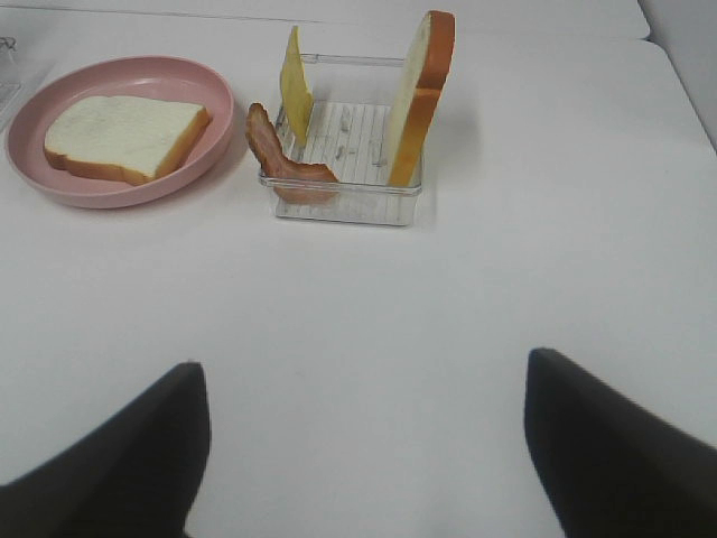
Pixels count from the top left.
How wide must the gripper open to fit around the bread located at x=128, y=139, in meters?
0.130m
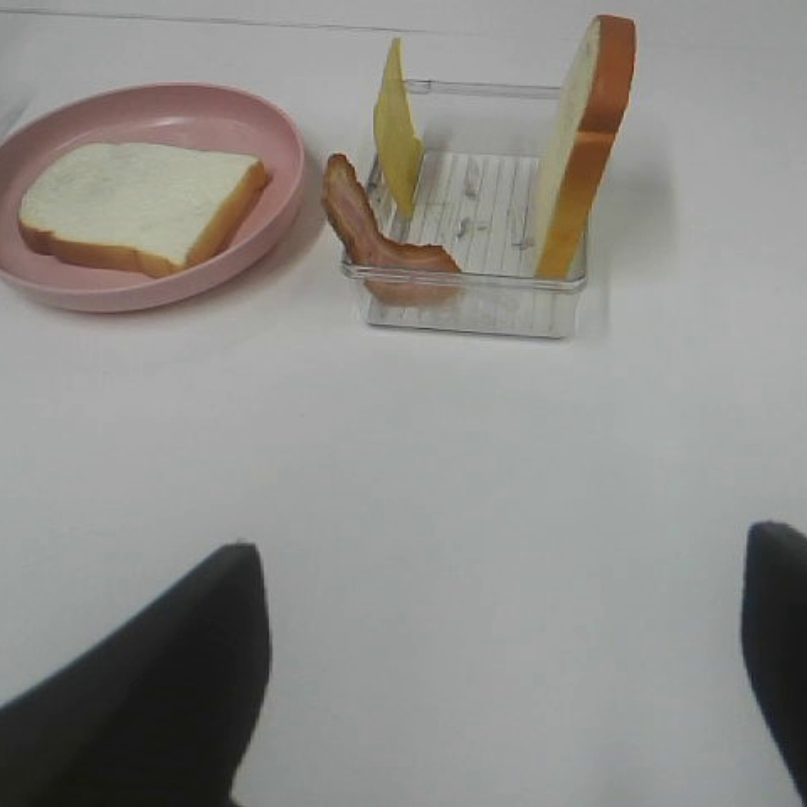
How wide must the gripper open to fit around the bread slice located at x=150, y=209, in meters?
0.129m
